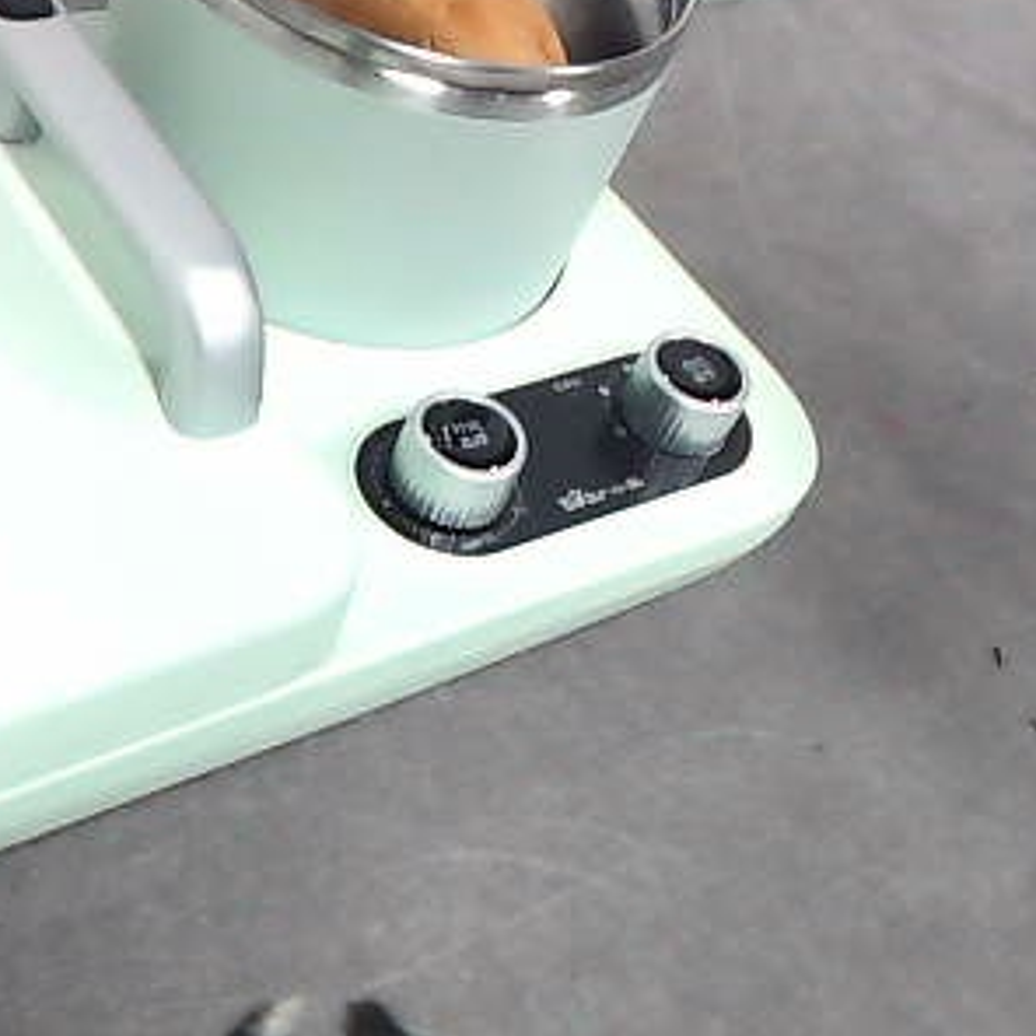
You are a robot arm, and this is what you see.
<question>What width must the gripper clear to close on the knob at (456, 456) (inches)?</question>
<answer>1.2 in</answer>
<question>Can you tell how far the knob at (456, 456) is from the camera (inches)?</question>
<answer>16.6 in</answer>
